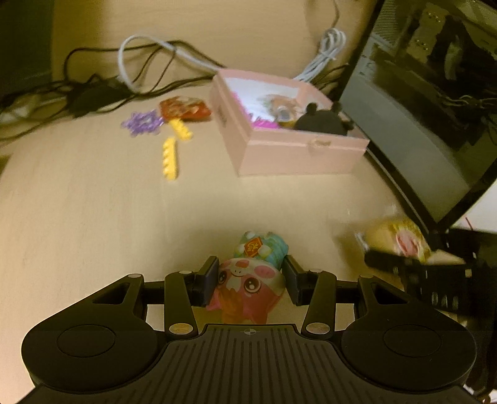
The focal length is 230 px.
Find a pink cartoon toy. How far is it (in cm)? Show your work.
Position in the image: (251, 285)
Edges: (217, 283), (277, 302)
Size in pixels = √((277 - 217)² + (302 - 283)²) = 63 px
Actual size ≈ 3.4 cm
Distance from the camera = focal length · actual size / size in pixels = 230 · 3.4 / 63 = 12.4 cm
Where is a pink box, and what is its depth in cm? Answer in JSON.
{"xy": [257, 150], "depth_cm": 26.2}
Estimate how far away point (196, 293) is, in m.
0.095
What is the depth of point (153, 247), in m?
0.197
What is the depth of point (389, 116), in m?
0.362
